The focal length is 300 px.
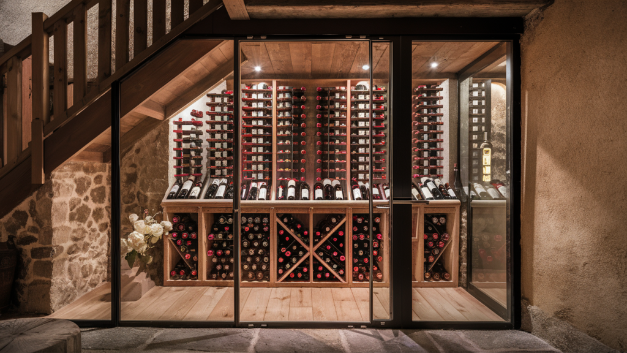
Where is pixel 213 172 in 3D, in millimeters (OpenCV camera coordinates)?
(-1174, -47, 3523)

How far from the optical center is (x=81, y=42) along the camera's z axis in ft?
7.82

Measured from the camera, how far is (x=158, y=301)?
2889 mm

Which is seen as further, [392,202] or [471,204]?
[471,204]

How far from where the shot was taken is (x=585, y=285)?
1904mm

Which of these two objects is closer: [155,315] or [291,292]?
[155,315]

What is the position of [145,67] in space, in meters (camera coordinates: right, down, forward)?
(-1.42, -0.93, 2.54)

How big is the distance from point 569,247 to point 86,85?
148 inches

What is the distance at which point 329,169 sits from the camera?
11.9 ft

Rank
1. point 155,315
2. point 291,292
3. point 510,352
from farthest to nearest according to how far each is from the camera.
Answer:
point 291,292
point 155,315
point 510,352

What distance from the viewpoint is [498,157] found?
2545mm

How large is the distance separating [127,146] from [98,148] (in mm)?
319

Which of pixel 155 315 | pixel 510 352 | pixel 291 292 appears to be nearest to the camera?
pixel 510 352

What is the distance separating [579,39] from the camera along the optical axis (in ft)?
6.36

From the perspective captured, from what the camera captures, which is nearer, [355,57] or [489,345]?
[489,345]

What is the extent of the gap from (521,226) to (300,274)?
214 centimetres

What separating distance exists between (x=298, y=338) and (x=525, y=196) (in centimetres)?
206

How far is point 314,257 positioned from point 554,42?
110 inches

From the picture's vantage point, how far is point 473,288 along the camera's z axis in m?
2.86

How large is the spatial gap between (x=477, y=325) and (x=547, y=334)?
44 cm

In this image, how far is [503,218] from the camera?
250 cm

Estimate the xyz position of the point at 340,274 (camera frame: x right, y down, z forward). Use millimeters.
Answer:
(300, 1080, 3303)

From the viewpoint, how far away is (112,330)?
2346mm
